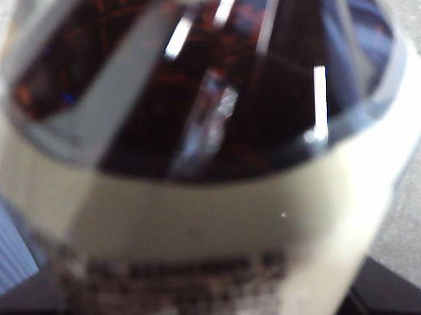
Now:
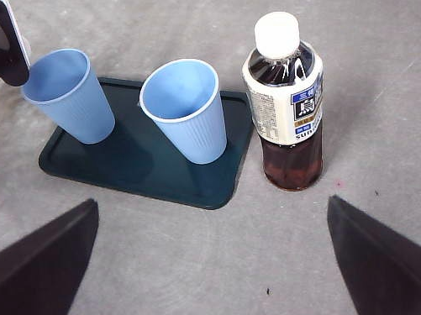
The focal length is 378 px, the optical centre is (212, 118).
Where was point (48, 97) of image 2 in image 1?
out of view
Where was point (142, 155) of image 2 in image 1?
out of view
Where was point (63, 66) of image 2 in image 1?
out of view
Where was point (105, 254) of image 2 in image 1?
out of view
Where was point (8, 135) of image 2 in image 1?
out of view
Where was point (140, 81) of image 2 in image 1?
out of view
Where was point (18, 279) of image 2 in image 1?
on the gripper
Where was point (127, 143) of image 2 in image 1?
out of view
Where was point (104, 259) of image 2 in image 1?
out of view
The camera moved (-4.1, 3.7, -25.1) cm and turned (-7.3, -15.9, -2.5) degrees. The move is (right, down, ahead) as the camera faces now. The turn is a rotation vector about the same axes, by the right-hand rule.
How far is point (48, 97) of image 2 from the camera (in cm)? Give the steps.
Same point in image 1: out of view, so can't triangulate
Depth: about 46.5 cm
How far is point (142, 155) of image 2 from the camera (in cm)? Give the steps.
Same point in image 1: out of view, so can't triangulate
Depth: about 47.3 cm
